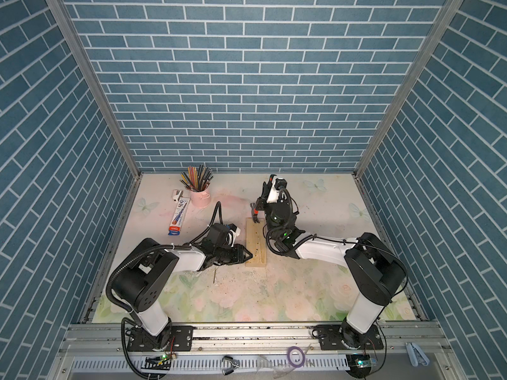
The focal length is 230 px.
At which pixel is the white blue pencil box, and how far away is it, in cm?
(175, 225), 100.9 cm
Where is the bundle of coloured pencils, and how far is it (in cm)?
(194, 179), 104.4 cm
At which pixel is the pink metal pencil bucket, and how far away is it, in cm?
(200, 199), 103.2 cm
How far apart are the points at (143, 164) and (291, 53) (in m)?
0.87
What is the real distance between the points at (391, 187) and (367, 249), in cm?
61.7
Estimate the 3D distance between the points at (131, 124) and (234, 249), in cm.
72.3
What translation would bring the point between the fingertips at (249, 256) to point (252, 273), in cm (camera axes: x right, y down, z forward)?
1.3, 6.0, -1.2
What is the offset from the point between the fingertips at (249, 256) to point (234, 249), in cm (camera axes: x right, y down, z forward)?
-5.5, -4.8, -7.3
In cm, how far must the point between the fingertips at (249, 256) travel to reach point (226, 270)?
10.4
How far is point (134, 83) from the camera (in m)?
0.91
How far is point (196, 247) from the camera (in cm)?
71.4
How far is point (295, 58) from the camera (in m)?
0.84
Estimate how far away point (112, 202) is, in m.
1.04
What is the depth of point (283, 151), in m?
1.16
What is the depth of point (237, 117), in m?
1.02
